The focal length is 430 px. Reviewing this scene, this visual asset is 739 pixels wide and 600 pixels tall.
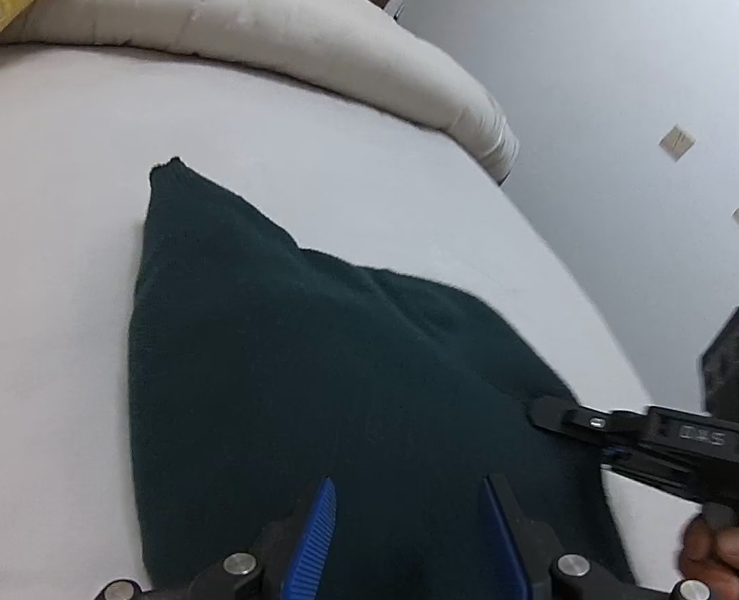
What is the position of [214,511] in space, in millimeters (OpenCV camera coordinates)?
(-62, 78, 140)

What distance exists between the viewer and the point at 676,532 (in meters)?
0.30

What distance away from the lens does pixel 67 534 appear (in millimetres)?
118

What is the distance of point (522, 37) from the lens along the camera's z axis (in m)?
1.47

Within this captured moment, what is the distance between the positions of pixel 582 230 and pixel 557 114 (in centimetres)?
46.8

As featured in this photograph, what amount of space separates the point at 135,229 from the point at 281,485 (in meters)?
0.20

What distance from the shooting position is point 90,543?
12.1cm

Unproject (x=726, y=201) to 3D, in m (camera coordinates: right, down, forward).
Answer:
(0.976, -0.336, 0.848)

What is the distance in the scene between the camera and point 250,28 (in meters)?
0.50

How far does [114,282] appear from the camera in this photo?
218 mm

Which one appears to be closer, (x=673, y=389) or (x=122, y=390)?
(x=122, y=390)

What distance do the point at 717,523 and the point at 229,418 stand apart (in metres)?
0.26

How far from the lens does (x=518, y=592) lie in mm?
63

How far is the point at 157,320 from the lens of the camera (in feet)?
0.63

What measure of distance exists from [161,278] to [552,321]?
39.4cm

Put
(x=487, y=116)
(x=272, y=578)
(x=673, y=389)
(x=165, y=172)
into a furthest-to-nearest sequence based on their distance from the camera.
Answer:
(x=673, y=389) → (x=487, y=116) → (x=165, y=172) → (x=272, y=578)

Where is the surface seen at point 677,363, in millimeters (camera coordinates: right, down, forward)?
(867, 145, 952)

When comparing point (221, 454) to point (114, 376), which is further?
point (114, 376)

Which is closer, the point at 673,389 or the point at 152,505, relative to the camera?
the point at 152,505

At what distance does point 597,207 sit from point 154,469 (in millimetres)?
1385

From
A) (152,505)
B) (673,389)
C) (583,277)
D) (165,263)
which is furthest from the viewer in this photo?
(583,277)

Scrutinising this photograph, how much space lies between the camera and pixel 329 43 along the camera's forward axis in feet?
1.85

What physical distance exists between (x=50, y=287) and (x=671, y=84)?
153.7cm
